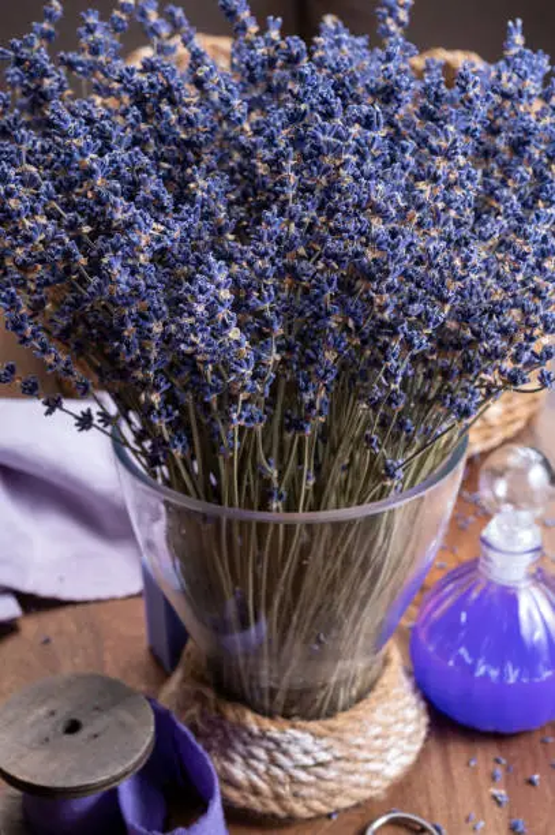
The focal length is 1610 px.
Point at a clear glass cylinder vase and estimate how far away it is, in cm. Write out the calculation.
Pixel: (292, 584)
Edge pixels: (156, 579), (417, 587)
Apparent size = √((417 - 156)² + (587 - 579)²) = 261 px
Actual size ≈ 10.0 cm
Depth = focal length · actual size / apparent size = 1610 · 10.0 / 261 = 61.7 cm
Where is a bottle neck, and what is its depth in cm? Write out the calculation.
Pixel: (510, 549)
Edge pixels: (502, 584), (518, 513)
Apparent size = √((518 - 502)² + (584 - 513)²) = 73 px
Actual size ≈ 3.0 cm
Depth = focal length · actual size / apparent size = 1610 · 3.0 / 73 = 66.2 cm
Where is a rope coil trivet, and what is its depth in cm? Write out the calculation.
Pixel: (303, 745)
Edge pixels: (161, 699), (420, 748)
Apparent size = √((420 - 161)² + (748 - 699)²) = 264 px
Actual size ≈ 10.6 cm
Depth = focal length · actual size / apparent size = 1610 · 10.6 / 264 = 64.6 cm
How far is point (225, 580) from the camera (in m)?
0.606
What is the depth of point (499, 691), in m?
0.666
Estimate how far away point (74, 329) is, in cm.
56.5
